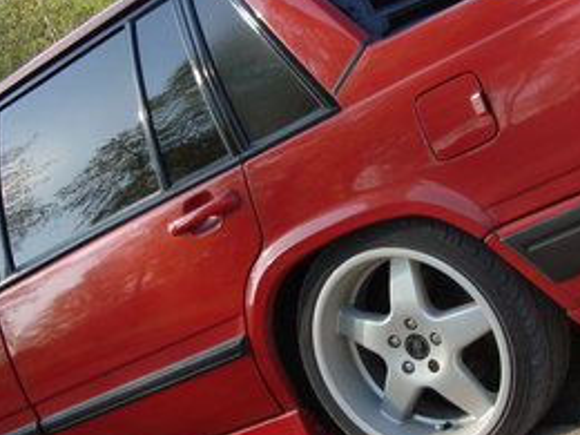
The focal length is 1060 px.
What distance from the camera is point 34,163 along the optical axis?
12.3ft

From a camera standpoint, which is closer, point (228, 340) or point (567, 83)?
point (567, 83)

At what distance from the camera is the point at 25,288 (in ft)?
12.1

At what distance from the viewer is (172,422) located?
3.50 metres

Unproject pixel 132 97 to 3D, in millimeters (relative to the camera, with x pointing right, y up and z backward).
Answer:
(-513, 393, -3460)

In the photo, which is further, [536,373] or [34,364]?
[34,364]

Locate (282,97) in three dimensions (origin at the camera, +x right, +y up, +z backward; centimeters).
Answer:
(-2, 35, -308)

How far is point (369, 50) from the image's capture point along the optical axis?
2898 mm

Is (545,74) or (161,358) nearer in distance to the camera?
(545,74)

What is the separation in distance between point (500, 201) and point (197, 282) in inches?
39.2

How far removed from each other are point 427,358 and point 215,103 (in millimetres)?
992

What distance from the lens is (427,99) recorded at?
9.19ft

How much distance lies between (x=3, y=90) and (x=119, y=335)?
3.52 ft

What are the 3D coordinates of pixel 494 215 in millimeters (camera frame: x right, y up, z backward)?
(538, 6, -2779)

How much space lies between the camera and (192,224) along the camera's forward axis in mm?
3209

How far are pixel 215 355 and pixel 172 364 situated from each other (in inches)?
6.9

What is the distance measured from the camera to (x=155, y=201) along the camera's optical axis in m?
3.35

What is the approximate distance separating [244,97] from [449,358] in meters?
0.97

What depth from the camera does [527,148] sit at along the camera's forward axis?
2713 mm

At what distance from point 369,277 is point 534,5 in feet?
3.11

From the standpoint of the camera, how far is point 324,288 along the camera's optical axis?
10.1 ft
